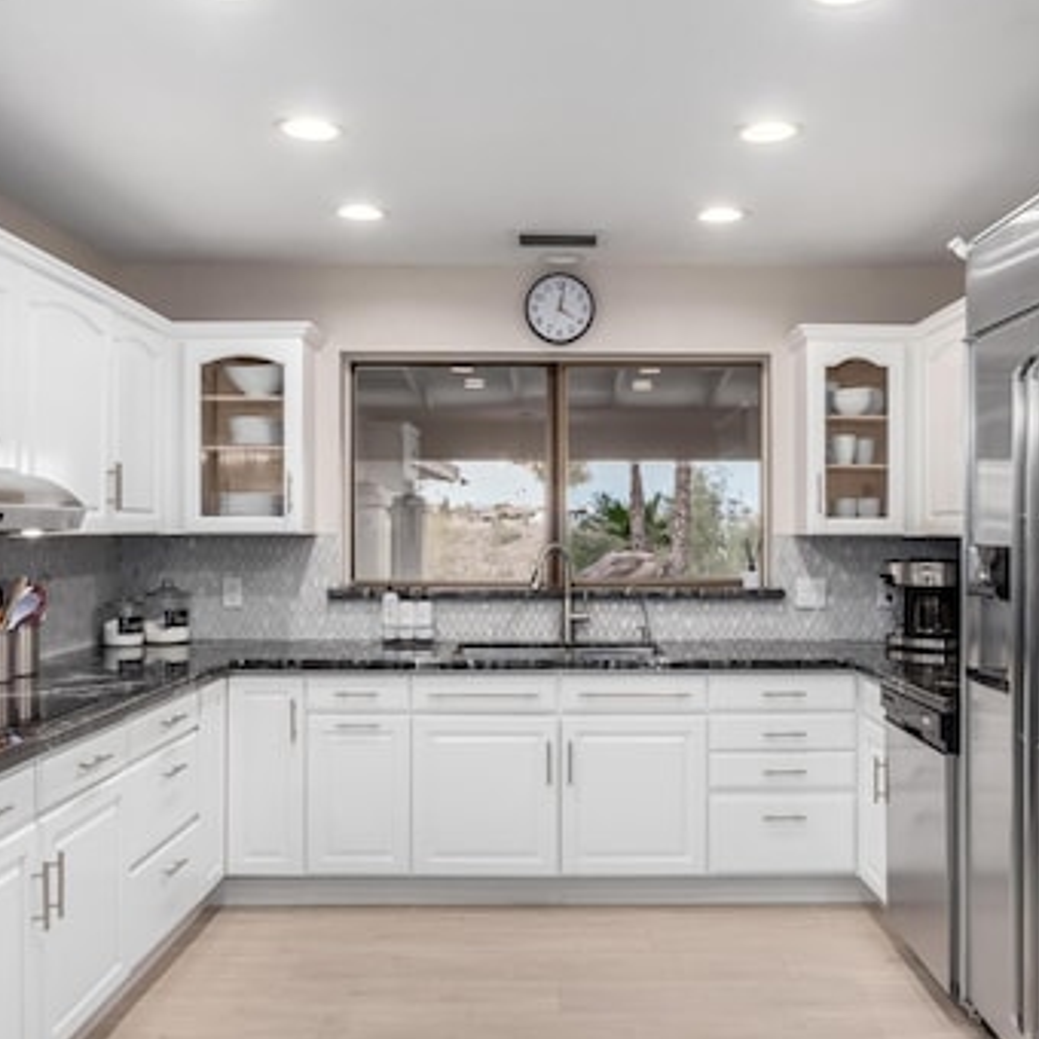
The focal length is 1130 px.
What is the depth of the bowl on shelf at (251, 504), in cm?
447.3
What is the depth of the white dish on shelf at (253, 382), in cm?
447.3
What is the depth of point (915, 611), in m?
4.314
